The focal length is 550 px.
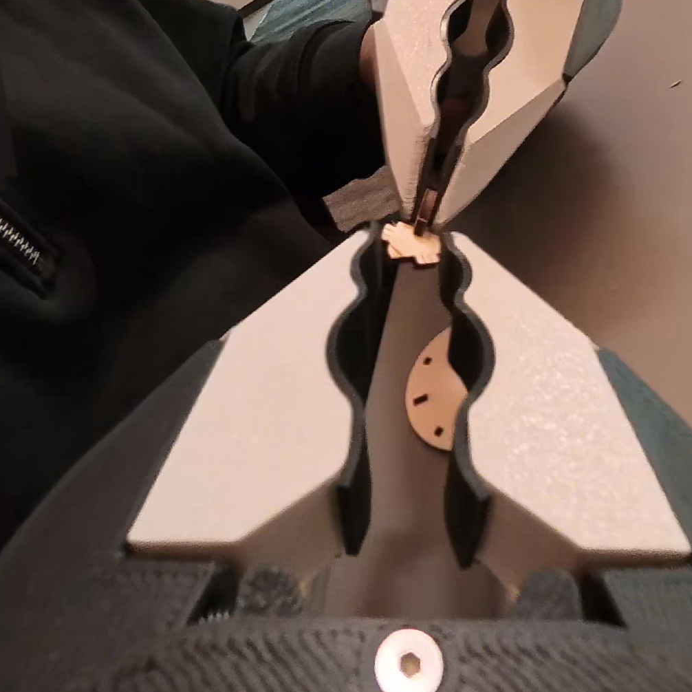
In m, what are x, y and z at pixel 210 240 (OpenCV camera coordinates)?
(-0.068, -0.057, 0.294)

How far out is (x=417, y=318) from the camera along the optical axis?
0.230 m

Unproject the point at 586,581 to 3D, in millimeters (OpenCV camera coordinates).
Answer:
(28, 26, 63)

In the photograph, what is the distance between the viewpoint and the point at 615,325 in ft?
0.564

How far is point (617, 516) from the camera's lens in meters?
0.066

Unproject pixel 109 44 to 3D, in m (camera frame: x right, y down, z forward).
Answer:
(-0.116, -0.153, 0.277)

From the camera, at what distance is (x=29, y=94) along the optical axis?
0.773 ft

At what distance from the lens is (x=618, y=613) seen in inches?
2.32

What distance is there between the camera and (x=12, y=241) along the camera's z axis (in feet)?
0.717

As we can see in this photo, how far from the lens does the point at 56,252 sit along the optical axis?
236 millimetres

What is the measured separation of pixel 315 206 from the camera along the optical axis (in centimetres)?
40.2

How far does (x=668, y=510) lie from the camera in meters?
0.066
